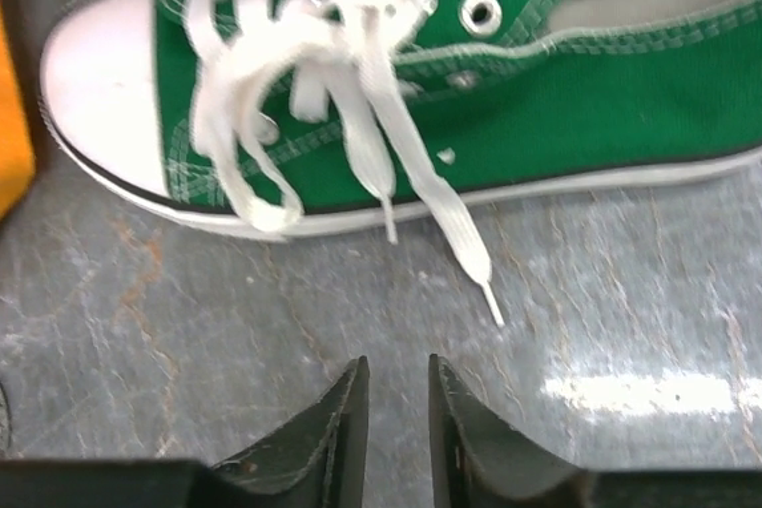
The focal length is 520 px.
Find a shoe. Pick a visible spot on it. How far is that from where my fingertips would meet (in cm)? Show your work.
Where the fingertips would meet: pixel (398, 370), depth ≈ 14.9 cm
Shoe: pixel (649, 71), depth ≈ 13.9 cm
Ahead = object depth - fingertip depth = 13.9 - 14.9 = -1.0 cm
Right of the fingertips ≈ 6.8 cm
Down from the fingertips ≈ -8.1 cm
Distance = √(ahead² + right² + down²) = √((-1.0)² + 6.8² + (-8.1)²) = 10.6 cm
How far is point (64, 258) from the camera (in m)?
0.23
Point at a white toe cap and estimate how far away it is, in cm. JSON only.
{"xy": [99, 93], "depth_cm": 17.2}
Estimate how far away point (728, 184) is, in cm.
17.6
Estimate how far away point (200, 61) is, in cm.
16.2
